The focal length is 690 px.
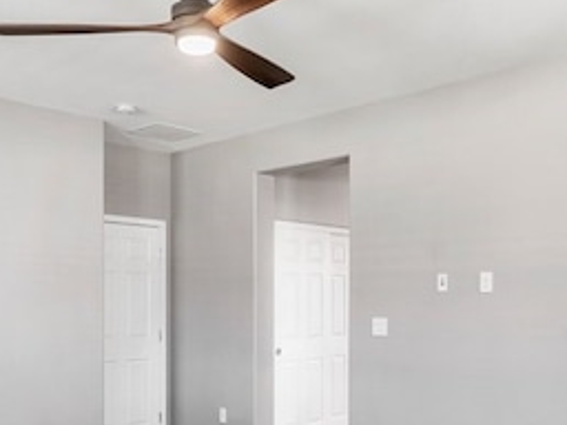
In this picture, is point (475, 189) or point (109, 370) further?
point (109, 370)

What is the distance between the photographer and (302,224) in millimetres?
6143

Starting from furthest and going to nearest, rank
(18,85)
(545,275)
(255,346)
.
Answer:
(255,346) → (18,85) → (545,275)

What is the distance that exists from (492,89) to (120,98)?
2448mm

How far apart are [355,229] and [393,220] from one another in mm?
328

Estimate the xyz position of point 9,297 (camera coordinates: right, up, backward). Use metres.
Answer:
(-1.87, -0.60, -4.83)

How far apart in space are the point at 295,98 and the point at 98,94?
1307 millimetres

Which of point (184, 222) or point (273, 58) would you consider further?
point (184, 222)

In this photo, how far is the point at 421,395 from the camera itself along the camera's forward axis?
14.5ft

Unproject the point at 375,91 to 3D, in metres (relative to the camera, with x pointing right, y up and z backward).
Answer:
(0.61, 0.78, -4.67)

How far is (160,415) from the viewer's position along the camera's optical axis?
617 centimetres

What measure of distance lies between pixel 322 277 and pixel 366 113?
187 cm

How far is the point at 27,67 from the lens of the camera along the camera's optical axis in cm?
429

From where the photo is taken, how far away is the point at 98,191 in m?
5.38

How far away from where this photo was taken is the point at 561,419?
3.73 meters

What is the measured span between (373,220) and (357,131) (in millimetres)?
655

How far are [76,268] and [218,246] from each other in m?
1.25

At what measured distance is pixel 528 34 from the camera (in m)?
3.67

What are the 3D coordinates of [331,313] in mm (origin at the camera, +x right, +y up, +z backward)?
(449, -950, -6355)

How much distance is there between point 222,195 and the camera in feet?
19.6

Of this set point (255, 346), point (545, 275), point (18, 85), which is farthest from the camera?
point (255, 346)

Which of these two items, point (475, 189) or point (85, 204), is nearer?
point (475, 189)

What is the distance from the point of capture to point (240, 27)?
3.62 meters
